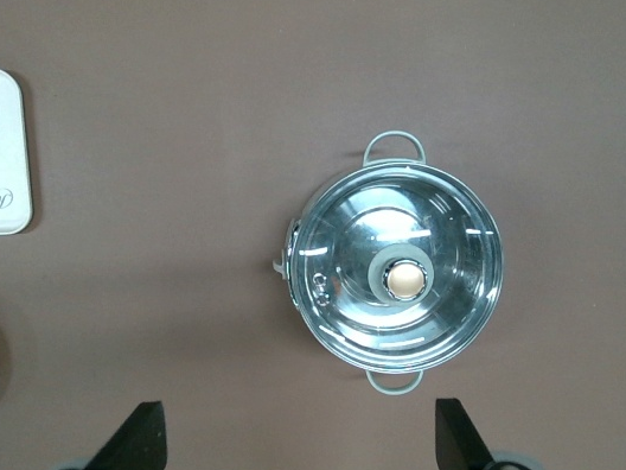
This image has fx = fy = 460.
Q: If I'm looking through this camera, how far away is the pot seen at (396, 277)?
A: 46.6 centimeters
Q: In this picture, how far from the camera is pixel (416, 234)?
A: 60.5 centimeters
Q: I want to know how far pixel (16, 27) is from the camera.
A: 62.4 centimeters
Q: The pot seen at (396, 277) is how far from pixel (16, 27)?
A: 59.7 centimeters
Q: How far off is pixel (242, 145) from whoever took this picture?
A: 63.4 centimeters
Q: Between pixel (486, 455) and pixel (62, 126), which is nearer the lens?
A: Pixel (486, 455)
